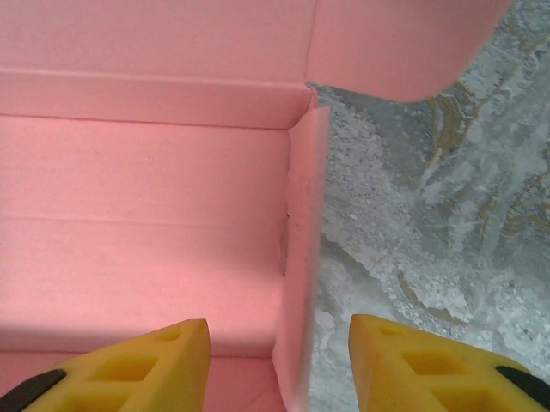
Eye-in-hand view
Camera-to-box at (165,126) range? Report lengths in cm.
14.0

How far left or right of the fingertips is the box at (165,126)? Report lengths in cm. Use signs: + is left.
4.7

Find how much the box at (165,126) is above or below the end effector axis, per the wrist camera. Report lengths in cm. Count down as positive.
-4.2

